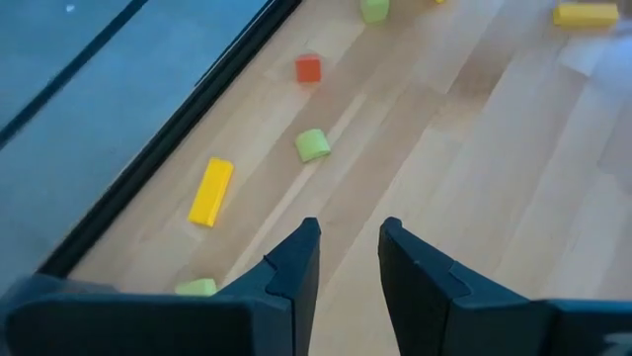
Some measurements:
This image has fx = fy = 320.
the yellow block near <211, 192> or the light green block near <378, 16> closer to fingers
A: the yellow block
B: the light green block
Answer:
A
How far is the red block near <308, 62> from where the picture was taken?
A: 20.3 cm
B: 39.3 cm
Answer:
B
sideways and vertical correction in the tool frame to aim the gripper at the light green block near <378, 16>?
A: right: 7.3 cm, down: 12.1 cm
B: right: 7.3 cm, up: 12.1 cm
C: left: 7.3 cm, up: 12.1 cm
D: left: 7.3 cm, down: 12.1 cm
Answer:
B
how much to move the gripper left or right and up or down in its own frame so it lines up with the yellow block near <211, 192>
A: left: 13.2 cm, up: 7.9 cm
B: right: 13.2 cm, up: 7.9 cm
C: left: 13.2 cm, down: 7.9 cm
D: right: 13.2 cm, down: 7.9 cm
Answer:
C
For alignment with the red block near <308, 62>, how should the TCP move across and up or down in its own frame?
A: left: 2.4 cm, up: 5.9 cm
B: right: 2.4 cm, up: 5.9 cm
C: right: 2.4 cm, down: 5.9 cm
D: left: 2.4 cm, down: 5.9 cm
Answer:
A
